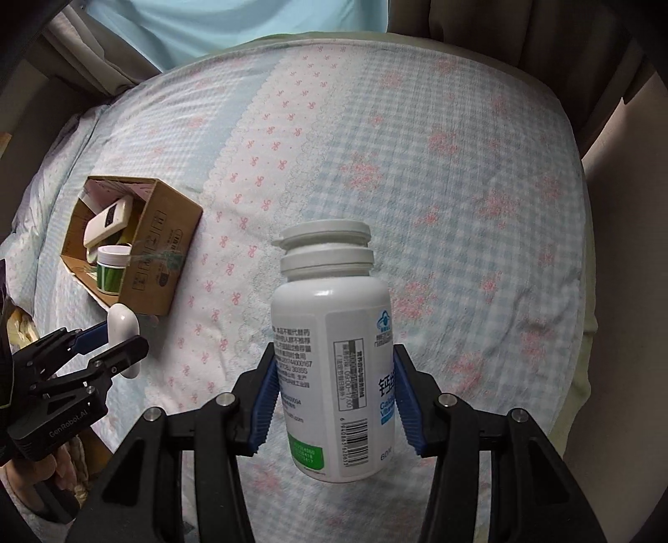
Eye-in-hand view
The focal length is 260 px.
[request] Depth to pixel (314, 493), please. (Unit: millimeters) Just the number.
[reply] 231
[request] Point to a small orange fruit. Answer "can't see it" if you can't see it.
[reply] can't see it
[request] distance between pixel (330, 166) and the white pill bottle @ (332, 346)? (Unit: millimeters) Just the number. Answer "can't see it" if you can't see it.
[reply] 274
